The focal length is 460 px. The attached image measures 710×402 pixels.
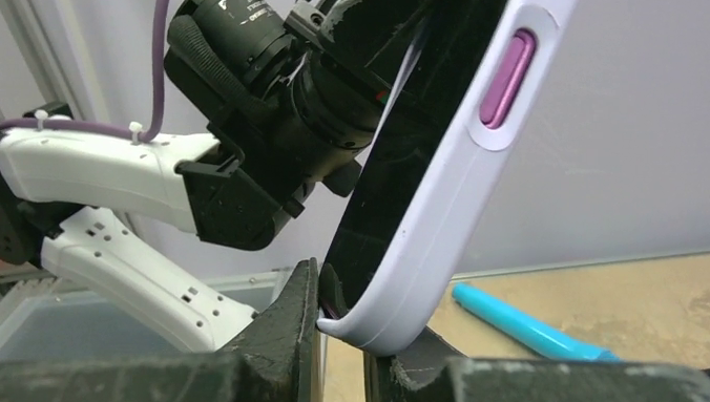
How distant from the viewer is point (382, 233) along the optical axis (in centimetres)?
9.9

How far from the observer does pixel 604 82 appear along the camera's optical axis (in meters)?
0.590

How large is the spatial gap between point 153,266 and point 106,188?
107 mm

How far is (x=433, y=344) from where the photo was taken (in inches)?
3.24

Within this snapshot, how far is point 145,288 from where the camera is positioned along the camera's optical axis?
1.295 ft

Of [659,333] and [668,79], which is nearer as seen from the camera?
[659,333]

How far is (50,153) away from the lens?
0.329 m

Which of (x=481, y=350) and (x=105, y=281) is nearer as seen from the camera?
(x=105, y=281)

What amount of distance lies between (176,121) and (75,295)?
0.395 meters

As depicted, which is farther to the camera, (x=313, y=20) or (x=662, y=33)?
(x=662, y=33)

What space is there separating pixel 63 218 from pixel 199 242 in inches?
13.07

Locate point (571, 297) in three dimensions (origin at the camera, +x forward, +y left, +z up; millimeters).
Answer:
(612, -294, -131)

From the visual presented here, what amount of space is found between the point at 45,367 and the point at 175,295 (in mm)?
399

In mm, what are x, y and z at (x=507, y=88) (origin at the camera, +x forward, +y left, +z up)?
(77, -26, 19)

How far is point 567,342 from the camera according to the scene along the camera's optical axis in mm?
498

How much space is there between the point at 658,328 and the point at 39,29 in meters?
0.839

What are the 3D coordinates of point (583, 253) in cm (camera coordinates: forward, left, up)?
(71.7, -36.1, -8.3)

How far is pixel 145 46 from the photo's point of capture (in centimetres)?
59.8

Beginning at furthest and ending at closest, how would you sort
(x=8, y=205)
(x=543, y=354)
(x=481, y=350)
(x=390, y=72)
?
(x=481, y=350) → (x=543, y=354) → (x=8, y=205) → (x=390, y=72)

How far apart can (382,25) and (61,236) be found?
1.193ft

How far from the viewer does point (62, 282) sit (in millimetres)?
810

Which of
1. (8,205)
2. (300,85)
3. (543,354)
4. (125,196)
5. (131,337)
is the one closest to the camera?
(300,85)

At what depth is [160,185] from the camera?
30.2 cm
